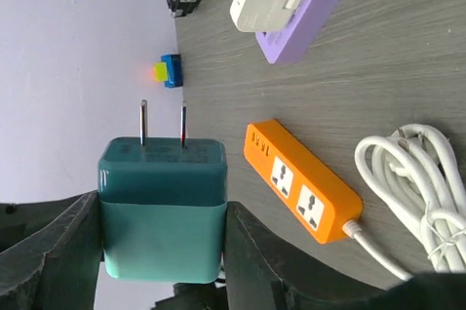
Prompt: Someone wants to drag the orange power strip @ 323,202 to the blue plug @ 162,174. Do they drag it right or left in the picture?
Response: Left.

Prompt: relative to the purple power strip @ 286,44, is the blue plug @ 162,174 left or right in the picture?
Response: Left.

Prompt: With respect to the camera, is the purple power strip @ 286,44 moved farther or closer when it's brought to the blue plug @ 162,174?
Response: Closer.

Prompt: Suppose the fingers open to 9 cm. Is the orange power strip @ 323,202 narrow enough to slip between them?
Response: Yes.

Prompt: Ignoring left and right, is the orange power strip @ 323,202 up or down from the purple power strip @ 286,44 in the picture?
Response: Down.

Prompt: Which vertical direction in the frame gets the blue plug @ 162,174 over to the purple power strip @ 286,44?
Response: Up.

